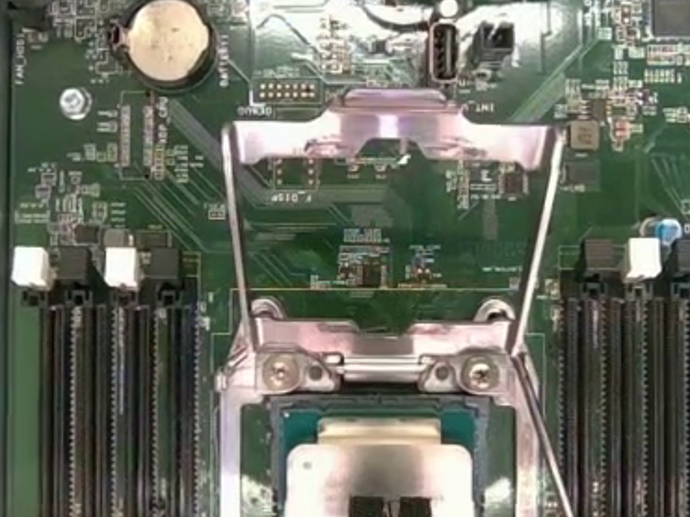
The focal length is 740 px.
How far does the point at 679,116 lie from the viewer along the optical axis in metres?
0.18

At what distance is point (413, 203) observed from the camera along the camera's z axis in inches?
7.00

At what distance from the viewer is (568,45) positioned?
0.18 metres

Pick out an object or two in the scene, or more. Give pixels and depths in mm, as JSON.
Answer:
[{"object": "locking lever", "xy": [555, 469], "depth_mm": 175}, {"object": "cpu cover", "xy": [398, 132], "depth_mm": 167}]

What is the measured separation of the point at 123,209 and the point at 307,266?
4.7 centimetres

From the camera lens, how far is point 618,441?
17.4cm

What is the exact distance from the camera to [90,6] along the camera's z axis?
18.0 centimetres

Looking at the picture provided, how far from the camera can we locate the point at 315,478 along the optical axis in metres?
0.16

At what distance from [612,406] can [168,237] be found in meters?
0.11

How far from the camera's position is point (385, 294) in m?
0.18

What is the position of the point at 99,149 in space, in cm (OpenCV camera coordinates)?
(-6.0, -2.7, 17.9)

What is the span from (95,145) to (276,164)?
0.149 feet

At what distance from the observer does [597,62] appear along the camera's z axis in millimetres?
178

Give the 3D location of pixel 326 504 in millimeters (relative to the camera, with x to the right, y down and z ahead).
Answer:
(-4, 53, 161)

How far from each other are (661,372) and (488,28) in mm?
91
